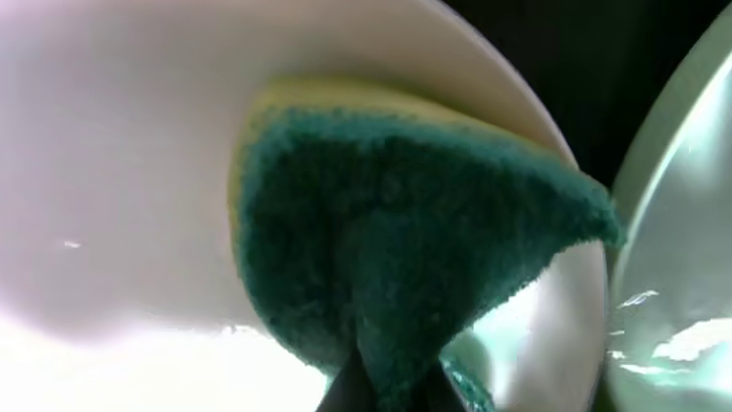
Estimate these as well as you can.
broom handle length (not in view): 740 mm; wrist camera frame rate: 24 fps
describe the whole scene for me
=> a green and yellow sponge is pinched and bent against the inside of a pale, smooth dish. part of another pale, shiny dish shows on the right, with a dark gap between the two. the view is close and a bit blurry, with very bright glare at the lower left.
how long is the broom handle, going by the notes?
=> the broom handle is 740 mm long.
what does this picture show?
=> it's a close-up of a green and yellow sponge being pressed against a pale dish, with another shiny dish beside it.
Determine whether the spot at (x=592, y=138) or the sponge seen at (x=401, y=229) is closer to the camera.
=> The sponge seen at (x=401, y=229).
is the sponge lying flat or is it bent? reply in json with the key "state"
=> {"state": "bent"}
